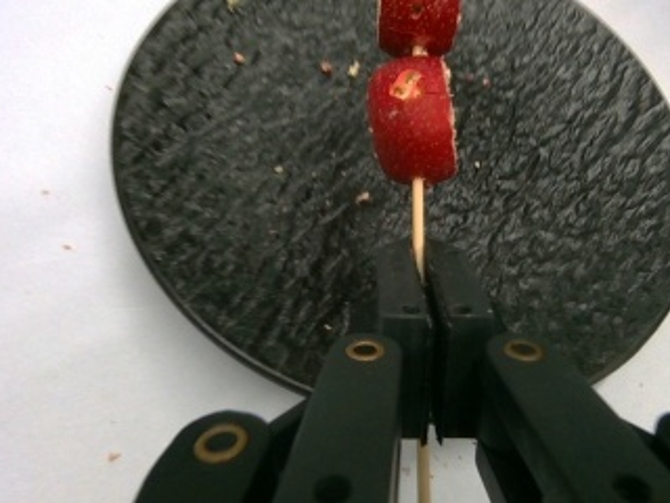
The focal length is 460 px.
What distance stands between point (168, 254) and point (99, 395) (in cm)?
4.7

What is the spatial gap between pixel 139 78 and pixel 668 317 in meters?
0.21

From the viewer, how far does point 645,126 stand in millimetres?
172

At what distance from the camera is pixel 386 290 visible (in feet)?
0.28

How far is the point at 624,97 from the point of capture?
7.02 inches

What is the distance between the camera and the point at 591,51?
188 mm

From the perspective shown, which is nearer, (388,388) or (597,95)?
(388,388)

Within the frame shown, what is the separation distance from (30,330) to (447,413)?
13.1 centimetres

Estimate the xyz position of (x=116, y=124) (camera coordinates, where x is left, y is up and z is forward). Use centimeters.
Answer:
(6.9, 4.0, 15.0)

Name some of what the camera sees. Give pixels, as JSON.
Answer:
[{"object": "skewer", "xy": [415, 214]}]

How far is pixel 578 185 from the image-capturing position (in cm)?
16.7

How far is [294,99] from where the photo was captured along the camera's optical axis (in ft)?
0.58

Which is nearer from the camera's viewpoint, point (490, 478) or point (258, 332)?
point (490, 478)

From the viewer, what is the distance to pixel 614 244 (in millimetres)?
152

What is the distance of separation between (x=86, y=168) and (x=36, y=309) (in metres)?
0.05

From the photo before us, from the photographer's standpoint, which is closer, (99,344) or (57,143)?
(99,344)

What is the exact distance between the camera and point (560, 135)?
0.18 m

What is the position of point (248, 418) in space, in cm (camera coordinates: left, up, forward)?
(1.2, -2.3, 6.2)
